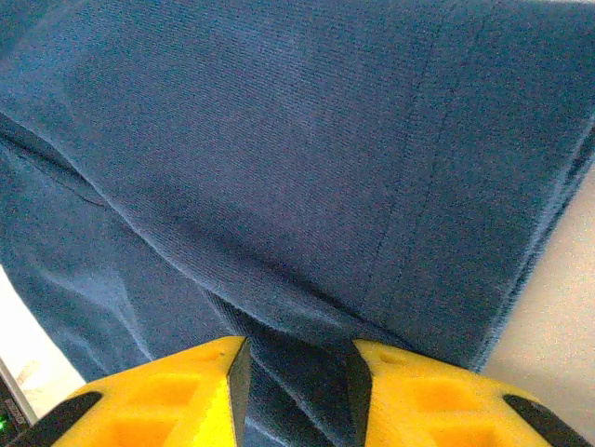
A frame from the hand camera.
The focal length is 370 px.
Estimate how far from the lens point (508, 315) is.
Maybe 7.4 centimeters.
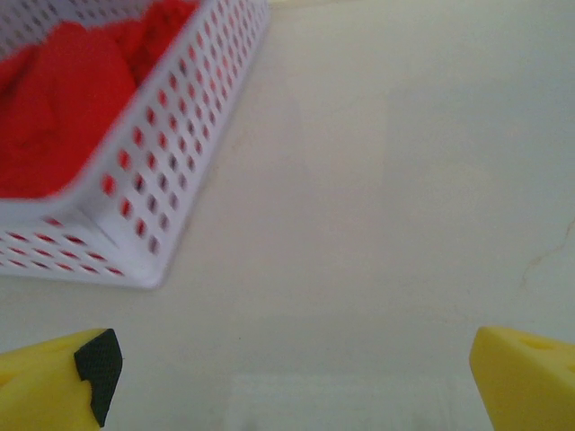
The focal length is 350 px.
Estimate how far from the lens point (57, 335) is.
Maybe 17.9 centimeters.
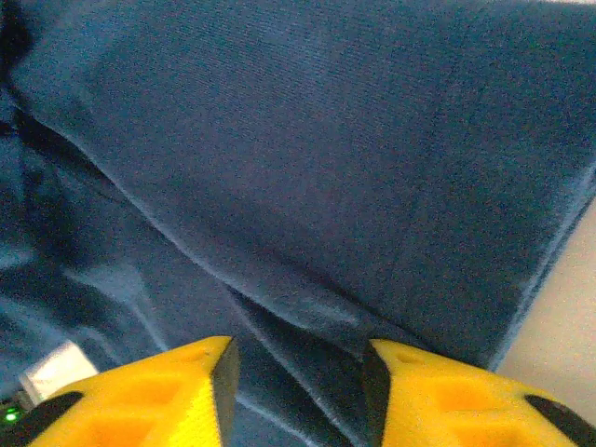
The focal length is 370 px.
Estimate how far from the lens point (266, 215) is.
Maybe 10.7 centimeters.
